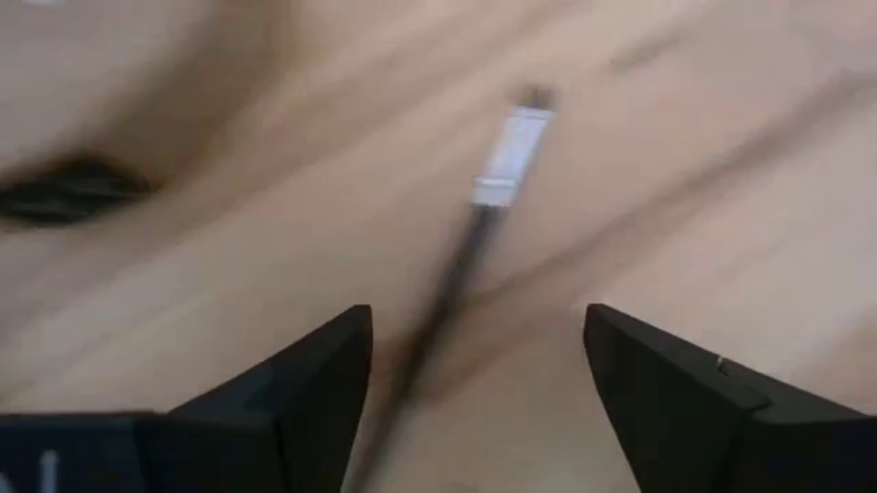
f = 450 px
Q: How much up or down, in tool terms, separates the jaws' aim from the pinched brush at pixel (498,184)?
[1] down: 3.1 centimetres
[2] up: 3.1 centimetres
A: [2]
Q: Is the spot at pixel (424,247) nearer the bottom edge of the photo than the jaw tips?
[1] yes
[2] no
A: [2]
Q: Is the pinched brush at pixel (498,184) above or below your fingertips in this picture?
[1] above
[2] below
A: [1]
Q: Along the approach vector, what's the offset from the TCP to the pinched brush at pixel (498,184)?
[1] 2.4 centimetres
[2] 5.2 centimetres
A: [1]
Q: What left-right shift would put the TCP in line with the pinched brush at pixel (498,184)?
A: right: 0.5 centimetres
